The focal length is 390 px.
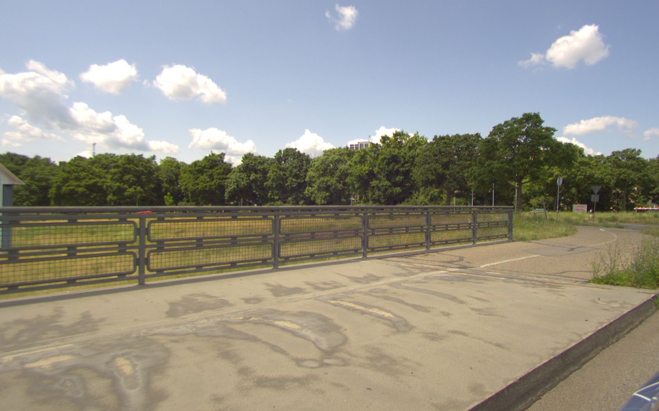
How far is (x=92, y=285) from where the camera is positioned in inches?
991

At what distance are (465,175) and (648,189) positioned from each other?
5325cm

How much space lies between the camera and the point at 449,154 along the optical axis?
4793 cm

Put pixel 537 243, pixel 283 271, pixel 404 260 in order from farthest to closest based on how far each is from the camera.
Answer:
pixel 283 271 > pixel 537 243 > pixel 404 260

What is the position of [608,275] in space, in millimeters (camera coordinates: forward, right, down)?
(6515, 4662, 1124)

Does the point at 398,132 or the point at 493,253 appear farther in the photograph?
the point at 398,132

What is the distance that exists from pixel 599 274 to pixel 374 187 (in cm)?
5343

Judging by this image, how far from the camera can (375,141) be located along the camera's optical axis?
191 ft

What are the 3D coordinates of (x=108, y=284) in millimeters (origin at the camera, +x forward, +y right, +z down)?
(25982, -14576, 4988)

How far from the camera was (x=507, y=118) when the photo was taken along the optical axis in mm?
40103

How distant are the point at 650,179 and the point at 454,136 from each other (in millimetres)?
44665

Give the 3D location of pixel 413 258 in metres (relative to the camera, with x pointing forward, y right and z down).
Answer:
(8.04, 1.74, 1.05)

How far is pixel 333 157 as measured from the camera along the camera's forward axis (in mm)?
64927

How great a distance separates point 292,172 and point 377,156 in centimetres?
2286

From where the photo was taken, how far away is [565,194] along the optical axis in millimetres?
79052

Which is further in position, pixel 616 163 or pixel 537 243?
pixel 616 163

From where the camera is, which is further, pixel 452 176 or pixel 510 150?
pixel 452 176

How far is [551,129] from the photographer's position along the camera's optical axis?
38.0 m

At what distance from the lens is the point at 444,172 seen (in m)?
47.2

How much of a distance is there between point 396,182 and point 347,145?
1589 cm

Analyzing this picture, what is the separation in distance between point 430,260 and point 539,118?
36609mm

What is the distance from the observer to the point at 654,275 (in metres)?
6.48

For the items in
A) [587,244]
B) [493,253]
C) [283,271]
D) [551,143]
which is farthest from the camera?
[551,143]
